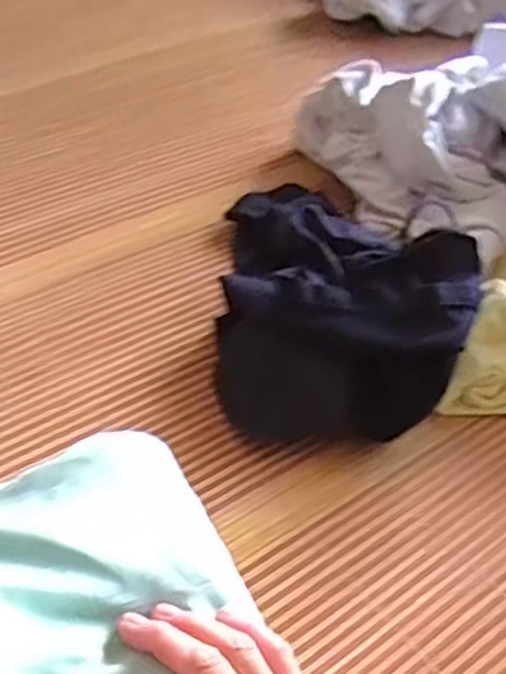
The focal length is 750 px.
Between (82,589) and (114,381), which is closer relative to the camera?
(82,589)

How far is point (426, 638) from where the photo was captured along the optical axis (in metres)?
0.40

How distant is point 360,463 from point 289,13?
73.2 centimetres

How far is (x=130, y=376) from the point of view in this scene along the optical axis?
0.56m

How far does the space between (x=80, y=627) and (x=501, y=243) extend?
0.41m

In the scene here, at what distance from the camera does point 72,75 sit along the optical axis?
3.046ft

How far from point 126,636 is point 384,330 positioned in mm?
251

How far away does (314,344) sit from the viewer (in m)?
0.50

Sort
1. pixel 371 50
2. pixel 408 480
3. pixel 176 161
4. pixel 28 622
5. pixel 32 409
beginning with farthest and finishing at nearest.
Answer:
pixel 371 50
pixel 176 161
pixel 32 409
pixel 408 480
pixel 28 622

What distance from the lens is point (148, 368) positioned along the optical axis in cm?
56.6

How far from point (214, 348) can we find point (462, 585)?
252mm

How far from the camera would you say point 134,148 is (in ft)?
2.61

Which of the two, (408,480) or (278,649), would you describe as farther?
(408,480)

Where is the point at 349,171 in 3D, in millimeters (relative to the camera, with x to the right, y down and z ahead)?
(89, -143, 712)

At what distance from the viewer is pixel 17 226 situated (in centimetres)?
69.0

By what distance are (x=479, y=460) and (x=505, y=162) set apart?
280mm

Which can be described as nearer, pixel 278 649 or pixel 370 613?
pixel 278 649

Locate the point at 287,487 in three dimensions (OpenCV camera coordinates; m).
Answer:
(0.022, 0.098, 0.479)

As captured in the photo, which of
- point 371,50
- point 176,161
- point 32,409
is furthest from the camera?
point 371,50

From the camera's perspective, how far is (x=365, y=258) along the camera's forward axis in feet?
1.71

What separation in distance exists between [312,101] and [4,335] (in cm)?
36.0

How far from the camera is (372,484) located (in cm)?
48.1

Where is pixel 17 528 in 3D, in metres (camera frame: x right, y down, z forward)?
(-0.121, 0.099, 0.389)
